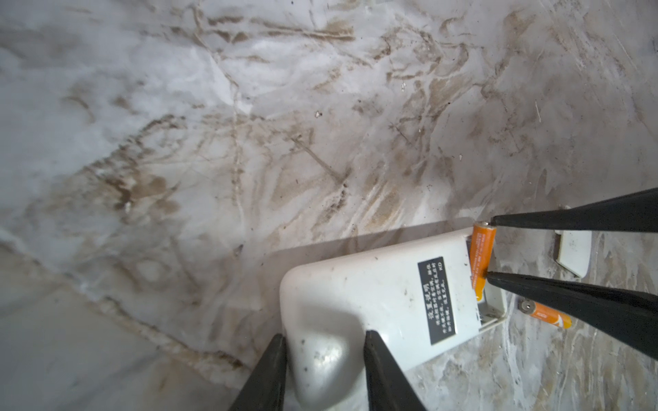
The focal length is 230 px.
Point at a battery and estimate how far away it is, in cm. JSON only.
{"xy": [483, 228], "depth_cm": 12.4}
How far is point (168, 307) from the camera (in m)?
0.090
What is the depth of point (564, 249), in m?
0.182
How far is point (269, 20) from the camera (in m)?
0.119
